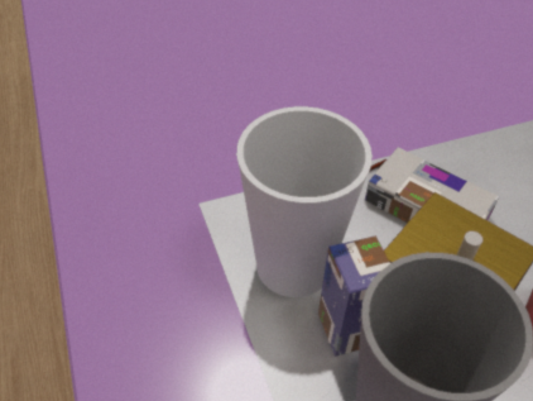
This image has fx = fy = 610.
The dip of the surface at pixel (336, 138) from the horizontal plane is 84°.
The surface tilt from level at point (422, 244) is 0°.
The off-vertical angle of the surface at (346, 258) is 90°.
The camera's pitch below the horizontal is 48°.
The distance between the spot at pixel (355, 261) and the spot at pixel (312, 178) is 7 cm.
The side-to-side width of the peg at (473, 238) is 1 cm.
